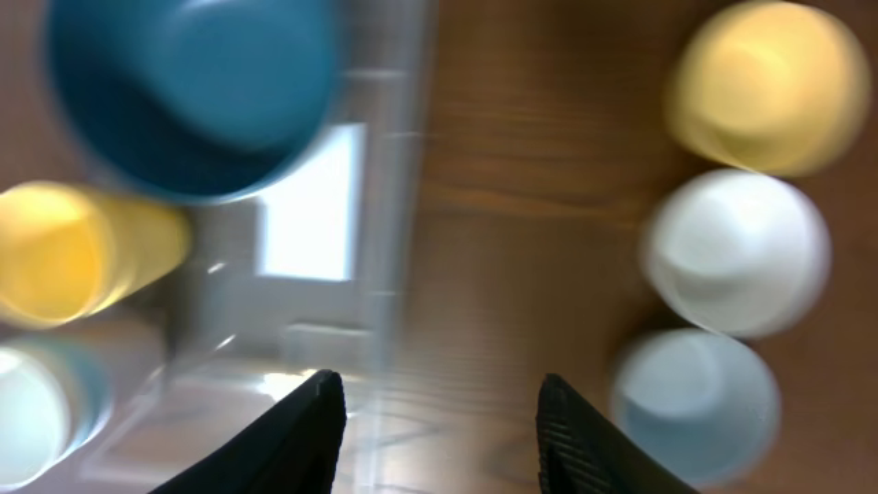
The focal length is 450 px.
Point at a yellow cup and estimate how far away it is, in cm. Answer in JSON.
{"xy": [111, 255], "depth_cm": 24.8}
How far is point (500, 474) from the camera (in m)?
0.385
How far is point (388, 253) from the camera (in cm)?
36.1
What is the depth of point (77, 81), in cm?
26.2
